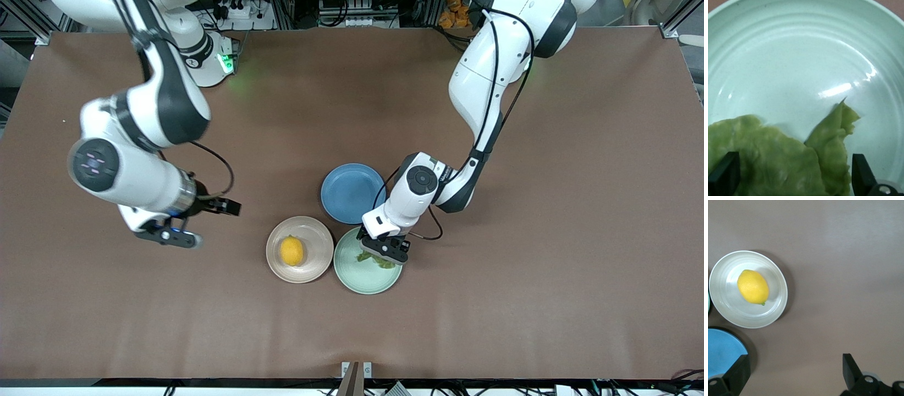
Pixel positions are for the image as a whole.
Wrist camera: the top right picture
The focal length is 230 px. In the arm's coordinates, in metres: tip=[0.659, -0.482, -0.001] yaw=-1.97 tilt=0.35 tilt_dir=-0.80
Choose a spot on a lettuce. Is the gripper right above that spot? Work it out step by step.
Lettuce: at (784, 168)
Going straight down, the gripper lands at: (795, 168)
Gap right in the picture ~ -0.008 m
Gap up in the picture ~ 0.002 m
Picture right, in the arm's axes = (cos(yaw), sin(yaw)) = (cos(-1.97), sin(-1.97)) = (-0.389, -0.921)
Picture up, in the arm's axes = (-sin(yaw), cos(yaw)) = (0.921, -0.389)
Move = gap right * picture right + gap up * picture up = -0.008 * (-0.389, -0.921) + 0.002 * (0.921, -0.389) = (0.005, 0.007) m
Target = tip + move = (0.659, -0.482) + (0.005, 0.007) = (0.664, -0.475) m
Distance to move = sqrt(0.005**2 + 0.007**2) = 0.009 m
Lined up (within 0.02 m)? 0.009 < 0.02, so yes
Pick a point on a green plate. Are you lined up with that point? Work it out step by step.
Green plate: at (797, 54)
Going straight down, the gripper lands at: (795, 168)
Gap right in the picture ~ 0.001 m
Gap up in the picture ~ 0.084 m
Picture right, in the arm's axes = (cos(yaw), sin(yaw)) = (cos(-1.97), sin(-1.97)) = (-0.389, -0.921)
Picture up, in the arm's axes = (-sin(yaw), cos(yaw)) = (0.921, -0.389)
Move = gap right * picture right + gap up * picture up = 0.001 * (-0.389, -0.921) + 0.084 * (0.921, -0.389) = (0.077, -0.034) m
Target = tip + move = (0.659, -0.482) + (0.077, -0.034) = (0.736, -0.516) m
Distance to move = sqrt(0.077**2 + (-0.034)**2) = 0.084 m
Lined up (within 0.02 m)? 0.084 >= 0.02, so no
